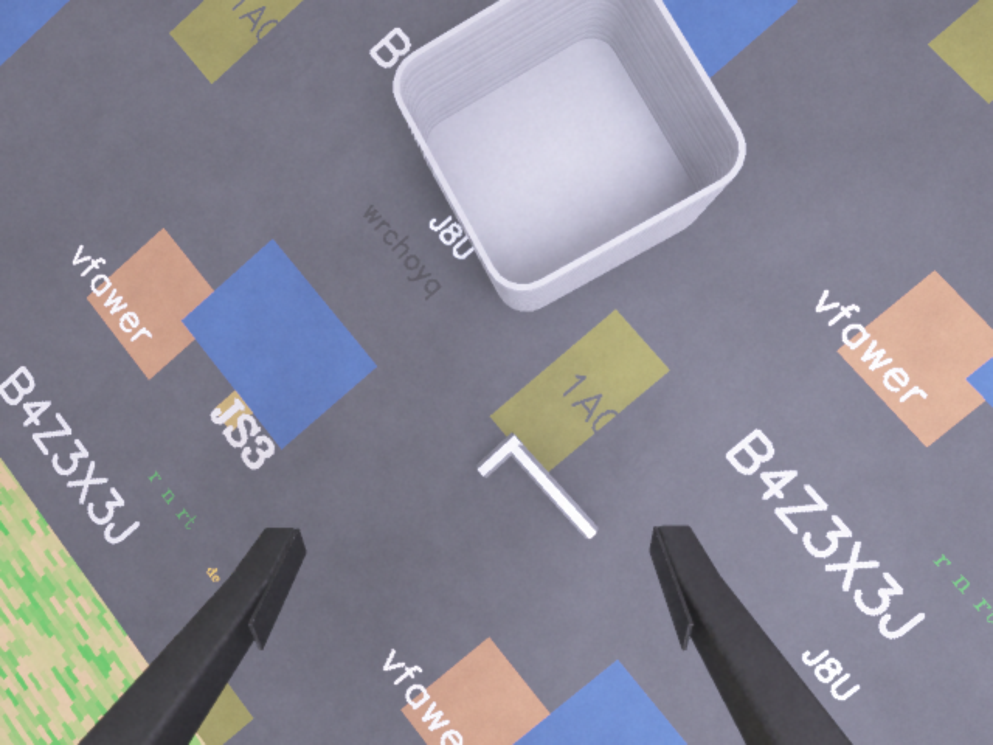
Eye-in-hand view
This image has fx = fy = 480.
sideways move to the tray located at (567, 137)	3.7 cm right
the point at (941, 145) approach depth from the gripper tips	13.5 cm
the hex key located at (540, 480) left or right of hand	Right
lateral correction for the point at (941, 145)	19.9 cm right
